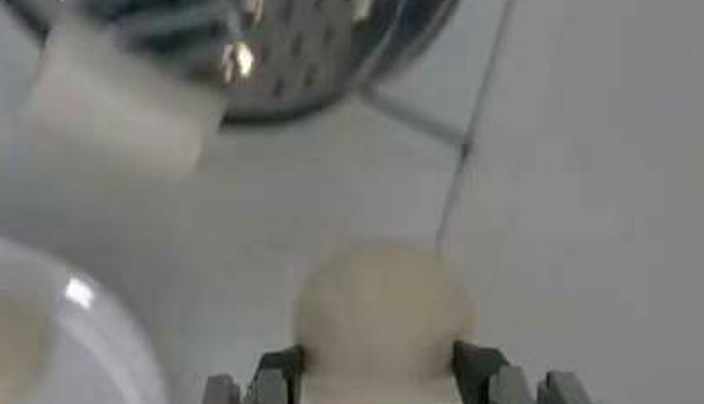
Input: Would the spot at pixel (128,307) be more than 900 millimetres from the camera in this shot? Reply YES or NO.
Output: NO
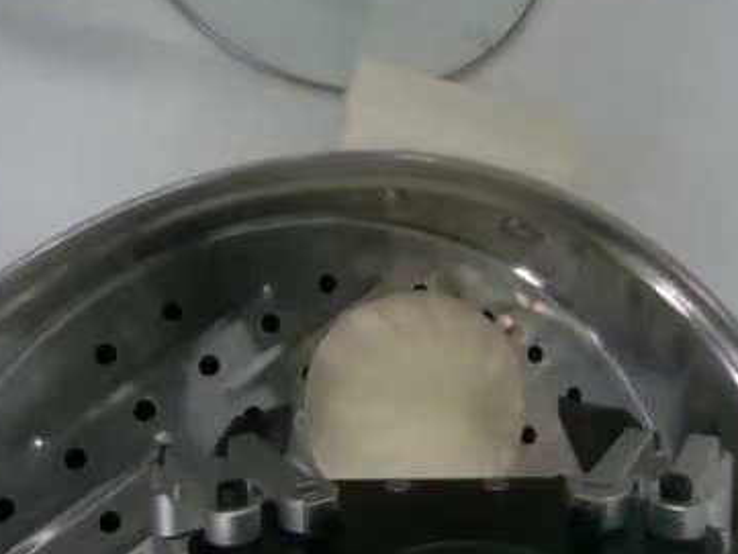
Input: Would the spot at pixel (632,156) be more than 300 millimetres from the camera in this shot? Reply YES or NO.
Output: YES
